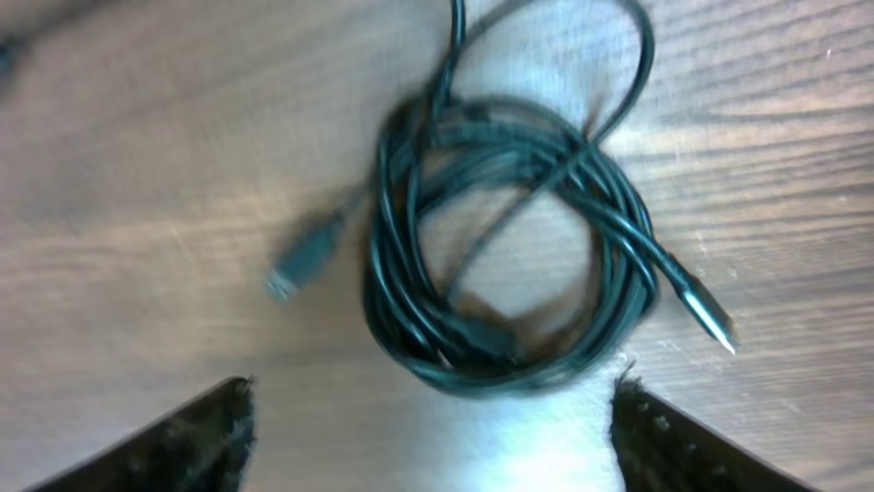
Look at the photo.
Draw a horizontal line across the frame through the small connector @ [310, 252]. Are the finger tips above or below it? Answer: The finger tips appear below the small connector @ [310, 252] in the frame.
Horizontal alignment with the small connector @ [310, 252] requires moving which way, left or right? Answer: Looks like left.
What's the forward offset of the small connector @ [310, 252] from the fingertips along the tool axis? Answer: 10 cm from the fingertips.
